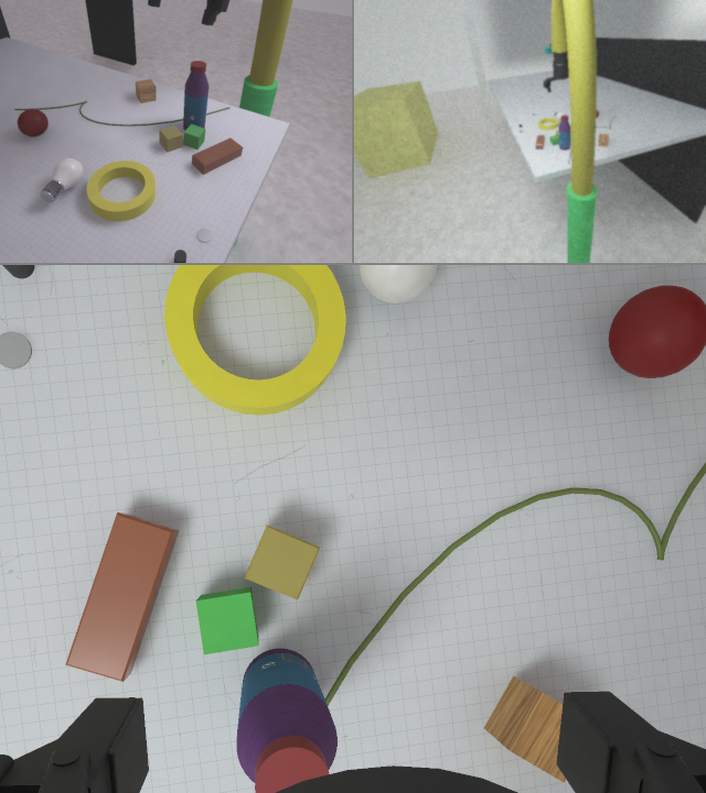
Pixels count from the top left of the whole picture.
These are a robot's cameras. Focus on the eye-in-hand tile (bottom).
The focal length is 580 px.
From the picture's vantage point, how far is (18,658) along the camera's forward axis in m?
0.349

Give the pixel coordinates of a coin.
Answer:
(12, 350)

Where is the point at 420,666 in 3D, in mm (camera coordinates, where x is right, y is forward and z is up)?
(44, 390, -91)

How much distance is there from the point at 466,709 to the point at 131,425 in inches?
11.36

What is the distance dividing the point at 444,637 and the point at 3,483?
30.0cm

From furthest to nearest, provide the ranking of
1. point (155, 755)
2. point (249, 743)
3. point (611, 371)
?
point (611, 371), point (155, 755), point (249, 743)

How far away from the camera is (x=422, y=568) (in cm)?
39.1

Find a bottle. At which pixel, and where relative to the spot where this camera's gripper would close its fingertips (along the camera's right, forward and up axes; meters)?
[284, 722], offset (-0.031, 0.121, -0.039)

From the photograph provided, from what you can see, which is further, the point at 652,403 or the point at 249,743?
the point at 652,403

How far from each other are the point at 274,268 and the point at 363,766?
32.7 cm

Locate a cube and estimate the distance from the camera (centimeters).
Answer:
(282, 563), 34.2 centimeters

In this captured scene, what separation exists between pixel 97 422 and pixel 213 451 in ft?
0.243

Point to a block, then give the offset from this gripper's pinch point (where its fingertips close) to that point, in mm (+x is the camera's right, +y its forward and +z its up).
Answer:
[227, 621], offset (-74, 206, -8)

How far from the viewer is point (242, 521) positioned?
37.1 centimetres

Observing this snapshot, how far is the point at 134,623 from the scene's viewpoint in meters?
0.337

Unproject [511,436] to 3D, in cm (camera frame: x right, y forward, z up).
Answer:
(10.7, 40.1, 6.2)

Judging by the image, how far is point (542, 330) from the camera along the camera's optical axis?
40.5 cm

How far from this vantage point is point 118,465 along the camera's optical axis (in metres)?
0.359

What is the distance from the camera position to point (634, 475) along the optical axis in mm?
415

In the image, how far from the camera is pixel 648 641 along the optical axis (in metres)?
0.417

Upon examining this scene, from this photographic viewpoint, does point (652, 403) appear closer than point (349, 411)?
No
